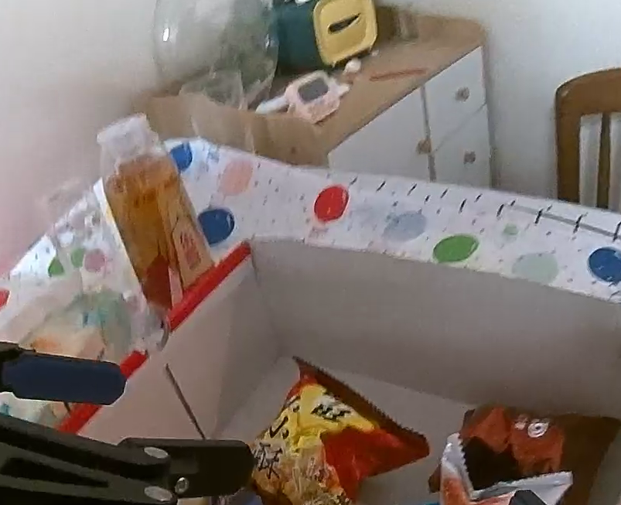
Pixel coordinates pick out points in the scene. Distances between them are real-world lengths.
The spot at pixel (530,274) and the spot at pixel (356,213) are 0.199 meters apart.
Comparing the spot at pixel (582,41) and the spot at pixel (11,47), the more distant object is the spot at pixel (582,41).
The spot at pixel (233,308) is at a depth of 0.393 meters.
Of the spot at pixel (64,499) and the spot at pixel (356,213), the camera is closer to the spot at pixel (64,499).
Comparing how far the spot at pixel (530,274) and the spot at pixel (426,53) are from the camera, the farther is the spot at pixel (426,53).
